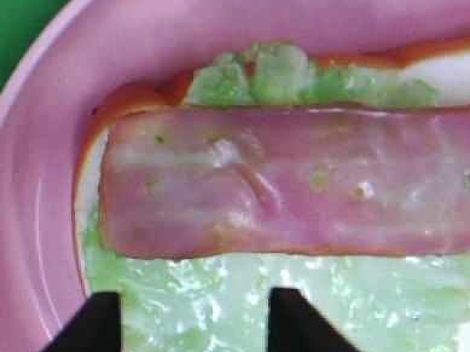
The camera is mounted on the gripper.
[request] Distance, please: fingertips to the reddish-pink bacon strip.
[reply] 0.064 m
